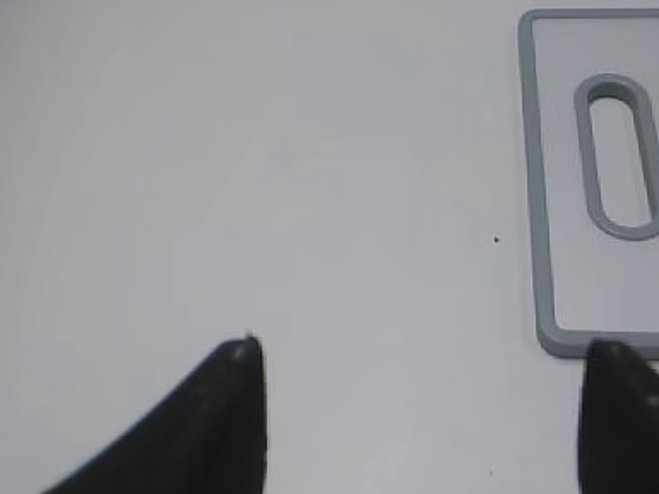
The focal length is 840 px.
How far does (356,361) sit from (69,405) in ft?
0.405

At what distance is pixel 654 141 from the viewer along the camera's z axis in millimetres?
421

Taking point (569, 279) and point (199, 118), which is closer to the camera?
point (569, 279)

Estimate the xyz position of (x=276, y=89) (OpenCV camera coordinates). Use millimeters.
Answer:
(-30, -90, 480)

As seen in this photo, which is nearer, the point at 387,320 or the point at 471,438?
the point at 471,438

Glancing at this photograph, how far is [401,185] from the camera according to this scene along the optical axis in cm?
42.9

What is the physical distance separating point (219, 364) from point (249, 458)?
0.013 metres

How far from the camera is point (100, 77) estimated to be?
0.501 meters

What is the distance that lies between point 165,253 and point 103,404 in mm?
78

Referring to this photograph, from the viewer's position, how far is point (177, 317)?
39.9cm

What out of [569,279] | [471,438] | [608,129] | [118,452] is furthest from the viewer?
[608,129]

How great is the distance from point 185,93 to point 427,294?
0.637 feet

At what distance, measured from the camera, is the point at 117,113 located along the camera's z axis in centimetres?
48.2

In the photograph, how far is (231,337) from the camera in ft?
1.280

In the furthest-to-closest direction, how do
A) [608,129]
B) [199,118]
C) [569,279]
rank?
[199,118] → [608,129] → [569,279]

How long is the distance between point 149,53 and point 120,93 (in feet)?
0.113

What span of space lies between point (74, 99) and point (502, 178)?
0.248m

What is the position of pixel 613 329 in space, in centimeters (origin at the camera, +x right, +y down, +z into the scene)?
(12.5, 3.6, 36.4)

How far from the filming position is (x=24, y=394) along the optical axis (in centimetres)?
38.6

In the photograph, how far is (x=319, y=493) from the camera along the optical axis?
345 millimetres

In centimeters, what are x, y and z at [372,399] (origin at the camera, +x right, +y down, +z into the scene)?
(1.9, 6.5, 36.5)

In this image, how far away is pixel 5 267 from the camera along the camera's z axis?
0.428 meters
